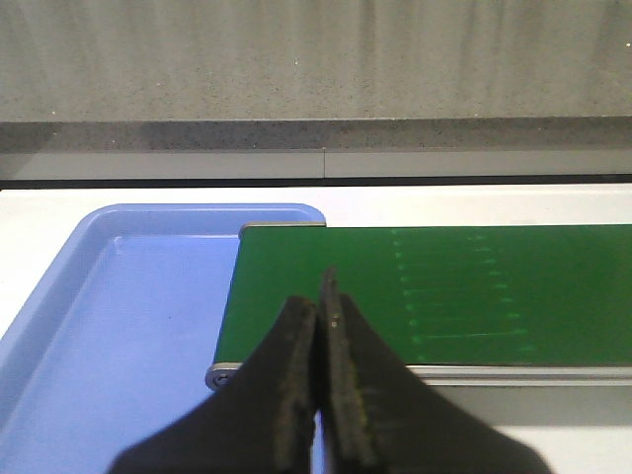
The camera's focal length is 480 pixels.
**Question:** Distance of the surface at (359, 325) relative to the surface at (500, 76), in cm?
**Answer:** About 65.1 cm apart.

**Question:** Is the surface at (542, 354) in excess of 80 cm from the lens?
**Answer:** No.

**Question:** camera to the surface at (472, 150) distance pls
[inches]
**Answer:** Roughly 23.6 in.

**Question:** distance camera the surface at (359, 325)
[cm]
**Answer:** 9.7 cm, roughly.

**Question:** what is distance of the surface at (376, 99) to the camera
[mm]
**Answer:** Looks like 614 mm.

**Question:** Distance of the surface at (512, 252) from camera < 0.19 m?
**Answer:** No.

